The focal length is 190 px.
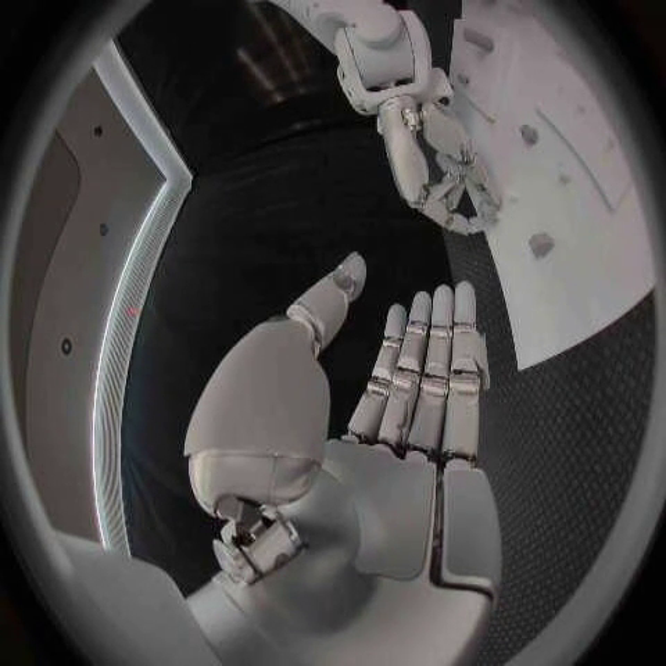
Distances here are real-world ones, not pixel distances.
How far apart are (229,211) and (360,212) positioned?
33.59 inches

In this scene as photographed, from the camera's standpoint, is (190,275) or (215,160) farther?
(215,160)

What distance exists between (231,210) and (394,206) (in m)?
1.00

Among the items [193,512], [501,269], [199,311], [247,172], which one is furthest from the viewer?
[247,172]

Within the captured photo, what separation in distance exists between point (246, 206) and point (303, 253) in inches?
22.83

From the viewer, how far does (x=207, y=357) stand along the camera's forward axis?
0.74m

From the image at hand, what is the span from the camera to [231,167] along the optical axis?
1237 mm

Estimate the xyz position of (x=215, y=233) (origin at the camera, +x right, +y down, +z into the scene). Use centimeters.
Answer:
(-75.7, -49.7, 97.9)

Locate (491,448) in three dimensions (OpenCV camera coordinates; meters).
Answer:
(0.222, 0.133, 0.194)

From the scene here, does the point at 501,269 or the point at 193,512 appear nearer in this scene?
the point at 501,269

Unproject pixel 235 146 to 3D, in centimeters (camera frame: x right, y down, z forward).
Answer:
(-89.9, -132.6, 121.6)

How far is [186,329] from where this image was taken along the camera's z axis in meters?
0.81

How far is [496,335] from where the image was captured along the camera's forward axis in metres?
0.20

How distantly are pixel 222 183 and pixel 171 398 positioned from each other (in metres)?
1.31

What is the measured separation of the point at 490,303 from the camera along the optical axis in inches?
8.49

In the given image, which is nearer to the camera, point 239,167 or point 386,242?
point 386,242

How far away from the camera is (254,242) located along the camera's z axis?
0.88m

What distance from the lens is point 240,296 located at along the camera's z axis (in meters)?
0.79

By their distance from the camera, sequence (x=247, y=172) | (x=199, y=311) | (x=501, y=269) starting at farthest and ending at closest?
(x=247, y=172)
(x=199, y=311)
(x=501, y=269)

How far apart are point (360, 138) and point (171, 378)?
1.65m

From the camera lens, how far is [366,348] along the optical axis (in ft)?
2.10

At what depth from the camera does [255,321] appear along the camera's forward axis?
73.4cm

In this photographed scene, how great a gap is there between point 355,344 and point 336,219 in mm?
496
